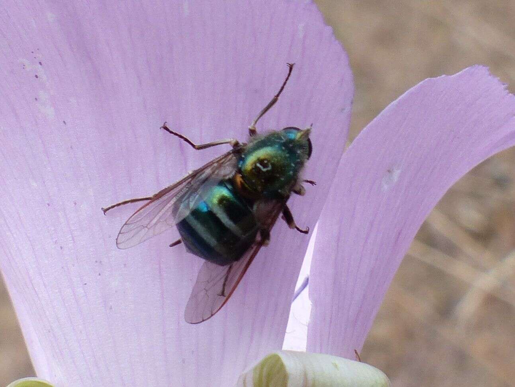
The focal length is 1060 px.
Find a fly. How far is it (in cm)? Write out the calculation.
Position in the image: (225, 208)
Opposite edges: (184, 315), (308, 127)
Span in pixels = √((308 - 184)² + (315 - 127)²) = 225 px
Physical span ≈ 1.2 cm
Distance = focal length × physical span / span in pixels = 1060 × 1.2 / 225 = 5.7 cm
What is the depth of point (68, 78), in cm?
5.0
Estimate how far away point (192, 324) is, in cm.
5.2
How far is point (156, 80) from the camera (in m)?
0.049
